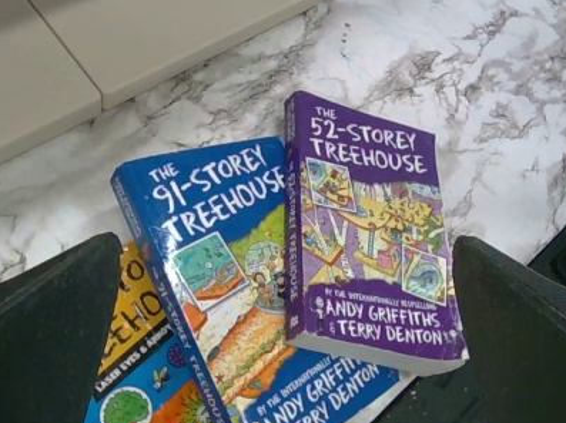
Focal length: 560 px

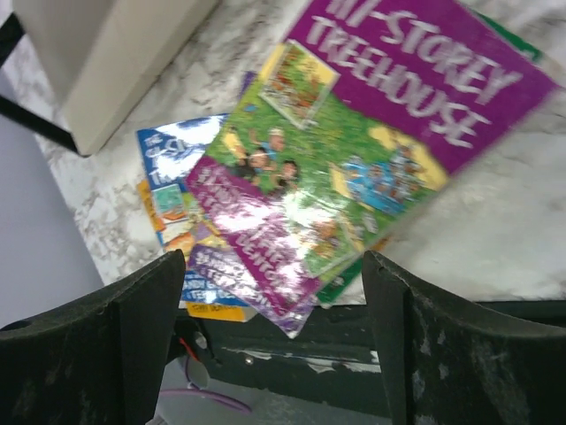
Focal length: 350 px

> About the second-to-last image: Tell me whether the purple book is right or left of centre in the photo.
right
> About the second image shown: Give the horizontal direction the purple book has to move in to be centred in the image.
left
